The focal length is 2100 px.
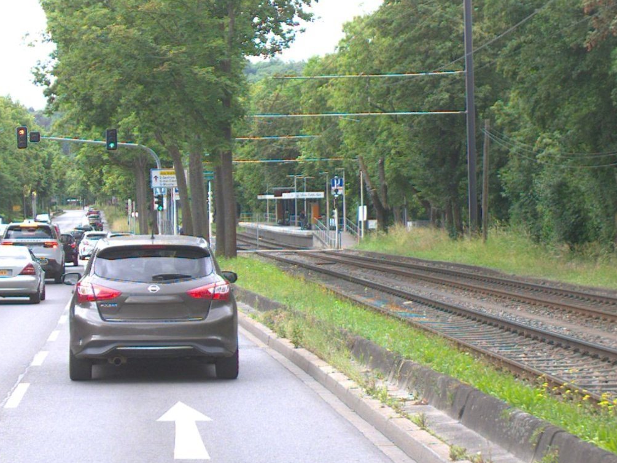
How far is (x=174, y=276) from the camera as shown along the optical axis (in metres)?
20.9

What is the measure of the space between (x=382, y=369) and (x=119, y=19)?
1752 inches

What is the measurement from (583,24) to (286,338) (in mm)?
29921

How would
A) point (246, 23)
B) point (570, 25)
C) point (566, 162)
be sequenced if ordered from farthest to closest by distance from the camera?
point (566, 162)
point (246, 23)
point (570, 25)

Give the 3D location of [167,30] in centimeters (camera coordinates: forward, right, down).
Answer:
(6536, -438, -622)

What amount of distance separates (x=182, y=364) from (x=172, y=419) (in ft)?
13.4

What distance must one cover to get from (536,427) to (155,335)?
26.8 feet

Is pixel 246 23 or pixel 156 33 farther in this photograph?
pixel 246 23

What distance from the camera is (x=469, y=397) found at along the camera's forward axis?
15.6 metres

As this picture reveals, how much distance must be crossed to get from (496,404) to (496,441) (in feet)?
1.81

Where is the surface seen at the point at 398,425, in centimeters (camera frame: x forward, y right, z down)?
(1607, 69, 147)

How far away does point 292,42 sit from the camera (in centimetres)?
7500

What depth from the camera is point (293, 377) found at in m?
22.2

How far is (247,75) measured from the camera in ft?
212

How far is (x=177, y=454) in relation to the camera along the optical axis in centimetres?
1467

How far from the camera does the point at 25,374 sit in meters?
23.2

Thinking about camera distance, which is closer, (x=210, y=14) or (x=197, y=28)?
(x=210, y=14)

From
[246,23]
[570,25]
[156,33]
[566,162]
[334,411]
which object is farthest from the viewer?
[566,162]

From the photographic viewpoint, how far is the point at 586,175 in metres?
73.6

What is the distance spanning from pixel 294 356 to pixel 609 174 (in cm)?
3991

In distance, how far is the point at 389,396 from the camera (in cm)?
1798

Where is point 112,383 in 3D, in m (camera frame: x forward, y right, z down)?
(21.25, -1.99, 1.53)
